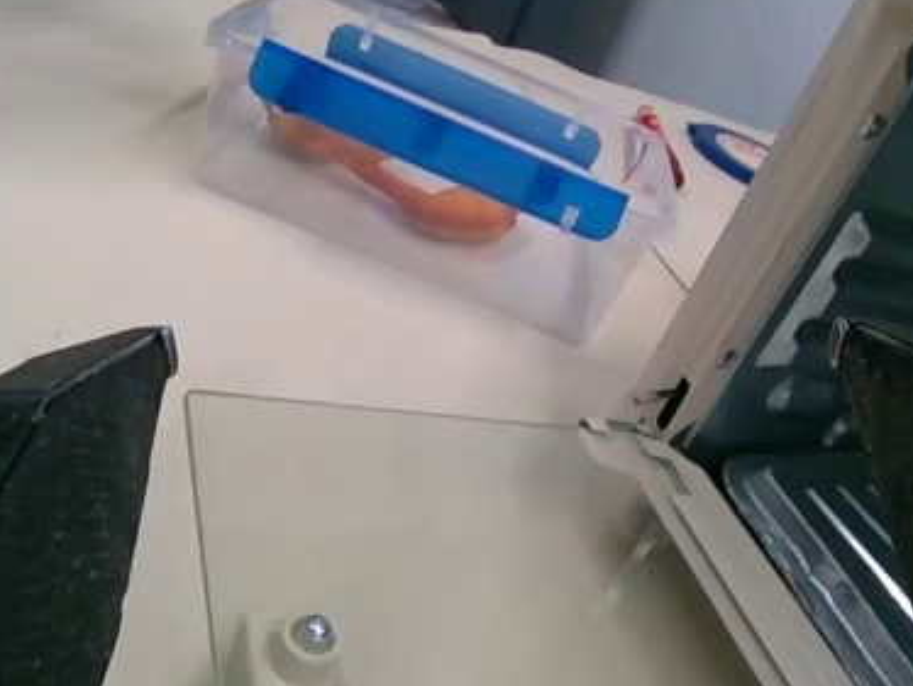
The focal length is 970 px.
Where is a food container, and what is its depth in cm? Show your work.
Pixel: (360, 128)
Edge pixels: (217, 62), (645, 248)
Size in pixels = sqrt((645 - 217)**2 + (248 - 62)**2) = 467 px
True size ~ 18.8 cm
Distance from the camera = focal length * true size / size in pixels = 970 * 18.8 / 467 = 39.0 cm
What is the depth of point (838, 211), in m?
0.274
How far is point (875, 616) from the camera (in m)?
0.262
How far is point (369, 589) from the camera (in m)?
0.259
